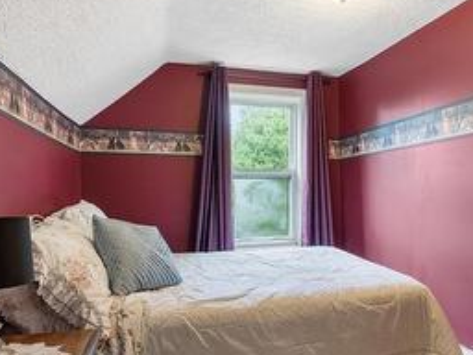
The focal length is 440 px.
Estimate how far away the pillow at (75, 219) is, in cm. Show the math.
Edges: (46, 217), (93, 237)
Real size ≈ 27.4 cm
Size in pixels = √((93 - 46)² + (237 - 217)²) = 51 px
Distance = focal length · real size / size in pixels = 440 · 27.4 / 51 = 236.4 cm
